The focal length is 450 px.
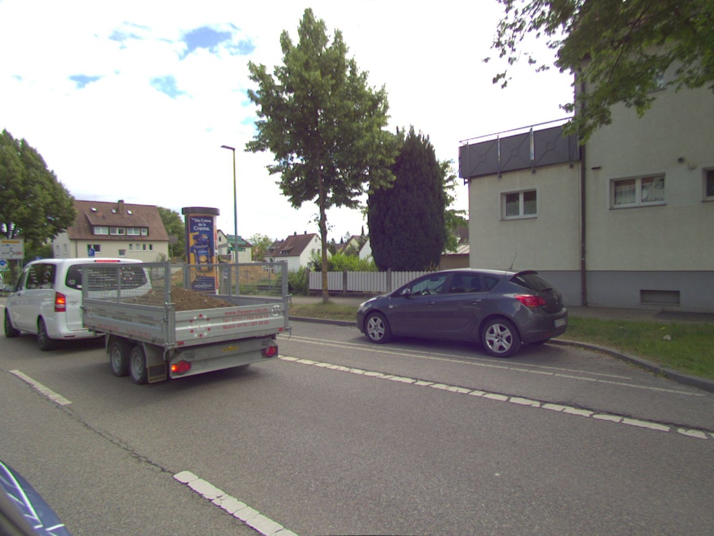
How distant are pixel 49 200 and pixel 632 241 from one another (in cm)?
4140

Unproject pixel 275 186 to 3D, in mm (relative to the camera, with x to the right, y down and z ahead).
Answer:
(-2809, -2732, 15457)

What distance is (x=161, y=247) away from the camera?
76210 mm

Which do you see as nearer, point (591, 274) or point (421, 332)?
point (421, 332)

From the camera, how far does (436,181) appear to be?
16811 millimetres

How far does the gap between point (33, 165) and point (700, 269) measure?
44.2m

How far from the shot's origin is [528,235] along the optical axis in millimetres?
13360

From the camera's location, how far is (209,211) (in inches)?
789

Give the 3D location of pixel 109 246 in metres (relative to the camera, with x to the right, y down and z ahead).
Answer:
(-38.50, -3.22, 70.74)

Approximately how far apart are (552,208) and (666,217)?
112 inches

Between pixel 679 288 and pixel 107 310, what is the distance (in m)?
12.8

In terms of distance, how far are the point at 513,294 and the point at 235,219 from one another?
12535 mm

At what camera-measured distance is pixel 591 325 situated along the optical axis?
8.93m

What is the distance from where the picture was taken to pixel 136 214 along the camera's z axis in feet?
254

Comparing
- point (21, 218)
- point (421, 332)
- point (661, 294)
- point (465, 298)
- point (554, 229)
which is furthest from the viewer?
point (21, 218)

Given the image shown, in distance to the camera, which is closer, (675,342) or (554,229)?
(675,342)

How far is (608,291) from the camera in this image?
39.3ft

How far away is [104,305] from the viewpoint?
7983 millimetres

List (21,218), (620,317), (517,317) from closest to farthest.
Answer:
(517,317), (620,317), (21,218)

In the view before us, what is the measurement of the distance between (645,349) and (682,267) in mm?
5069

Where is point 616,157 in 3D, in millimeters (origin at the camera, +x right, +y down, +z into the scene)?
(6980, -2895, 11705)

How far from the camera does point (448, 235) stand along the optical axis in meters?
17.4

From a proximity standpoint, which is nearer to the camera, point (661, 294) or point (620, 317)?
point (620, 317)
